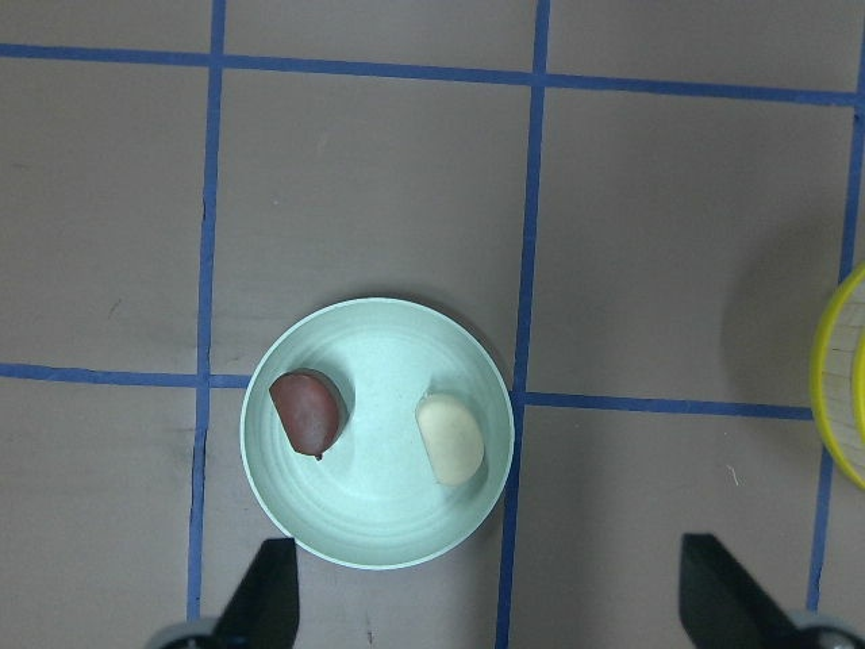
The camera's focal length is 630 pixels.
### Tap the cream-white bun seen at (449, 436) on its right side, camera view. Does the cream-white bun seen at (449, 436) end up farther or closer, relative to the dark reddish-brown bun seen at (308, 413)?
Closer.

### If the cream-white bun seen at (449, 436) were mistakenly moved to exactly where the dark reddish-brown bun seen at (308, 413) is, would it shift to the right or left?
Left.

